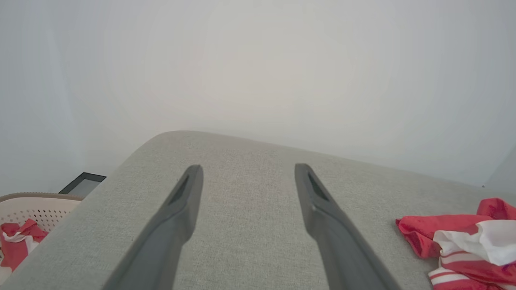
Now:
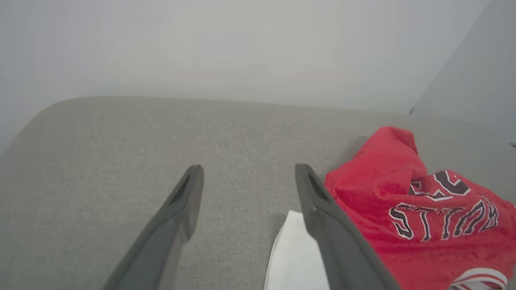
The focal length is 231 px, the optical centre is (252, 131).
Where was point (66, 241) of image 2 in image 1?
hidden
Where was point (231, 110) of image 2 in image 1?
[308, 151]
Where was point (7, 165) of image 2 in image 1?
[133, 160]
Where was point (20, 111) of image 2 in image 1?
[132, 131]
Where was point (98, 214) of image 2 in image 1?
[201, 206]
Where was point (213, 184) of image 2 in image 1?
[295, 203]
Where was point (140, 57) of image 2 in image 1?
[235, 102]
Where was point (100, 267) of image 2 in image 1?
[200, 247]
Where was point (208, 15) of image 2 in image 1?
[296, 76]
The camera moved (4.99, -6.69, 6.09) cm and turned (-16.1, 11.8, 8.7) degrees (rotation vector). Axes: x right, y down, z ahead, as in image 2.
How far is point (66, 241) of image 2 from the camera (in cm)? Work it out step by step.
Match in image 1: hidden, so can't triangulate
Depth by eye ≈ 24.1 cm
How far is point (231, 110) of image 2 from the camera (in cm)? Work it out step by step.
Match in image 1: (308, 151)
Lens distortion: small
Corrected for the turn = (308, 151) rotated by (16.1, -11.8, -8.7) degrees = (257, 81)
Shift in y = 81 − 110 = -29 px
Pixels from centre = 81 − 131 = -50 px
Depth = (focal length × move down − pixels from centre × move ahead) / shift = (231 × (-6.69) − (-50) × 6.09) / (-29) = (-1545.39 − (-304.5)) / (-29) = -1240.89 / (-29) = 42.8 cm
